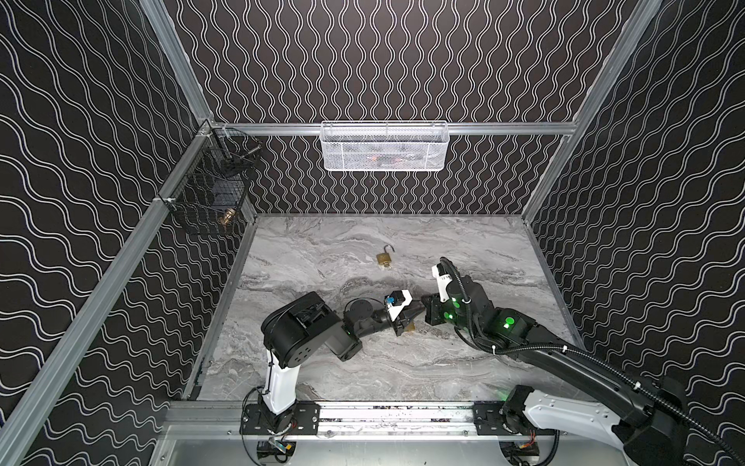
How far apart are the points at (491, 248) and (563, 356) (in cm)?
68.0
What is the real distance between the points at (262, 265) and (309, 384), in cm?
46.5
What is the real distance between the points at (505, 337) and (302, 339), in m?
0.363
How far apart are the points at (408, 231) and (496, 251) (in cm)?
34.6
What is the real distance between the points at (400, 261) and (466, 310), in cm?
53.7
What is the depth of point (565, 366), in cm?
47.4
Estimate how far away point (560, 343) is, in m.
0.499
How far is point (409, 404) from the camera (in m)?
0.788
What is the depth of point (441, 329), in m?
0.920
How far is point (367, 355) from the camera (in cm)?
86.9
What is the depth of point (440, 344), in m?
0.894
